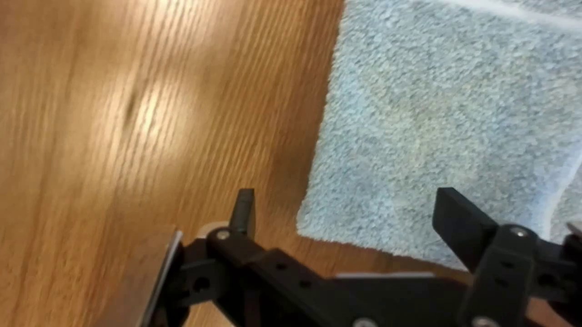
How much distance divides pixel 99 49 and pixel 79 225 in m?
0.11

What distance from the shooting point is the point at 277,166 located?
207 mm

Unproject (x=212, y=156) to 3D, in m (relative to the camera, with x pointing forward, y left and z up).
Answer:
(0.204, 0.049, 0.006)

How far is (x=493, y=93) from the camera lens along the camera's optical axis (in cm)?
19.5

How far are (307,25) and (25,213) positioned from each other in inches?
8.15

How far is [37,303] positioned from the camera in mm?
224

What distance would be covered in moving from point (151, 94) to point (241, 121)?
0.175ft

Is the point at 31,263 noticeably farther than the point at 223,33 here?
Yes

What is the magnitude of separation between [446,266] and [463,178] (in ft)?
0.21

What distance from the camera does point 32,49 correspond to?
0.18 metres

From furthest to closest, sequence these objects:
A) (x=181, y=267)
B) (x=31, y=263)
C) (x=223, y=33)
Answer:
(x=31, y=263)
(x=223, y=33)
(x=181, y=267)

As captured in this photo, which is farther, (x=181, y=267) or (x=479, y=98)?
(x=479, y=98)

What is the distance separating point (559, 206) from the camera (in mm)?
210

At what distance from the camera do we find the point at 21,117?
193 mm

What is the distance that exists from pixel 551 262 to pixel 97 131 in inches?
8.79

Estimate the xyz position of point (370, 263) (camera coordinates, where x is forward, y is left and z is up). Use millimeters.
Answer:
(227, -53, -67)

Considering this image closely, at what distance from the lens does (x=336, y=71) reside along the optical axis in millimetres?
193

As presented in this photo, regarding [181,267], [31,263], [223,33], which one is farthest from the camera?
[31,263]

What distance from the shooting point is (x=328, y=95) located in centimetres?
19.6

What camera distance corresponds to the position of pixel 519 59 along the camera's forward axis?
0.19 meters

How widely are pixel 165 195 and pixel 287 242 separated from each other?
3.29 inches

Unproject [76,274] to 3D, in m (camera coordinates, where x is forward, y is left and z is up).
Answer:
(0.220, 0.142, -0.073)
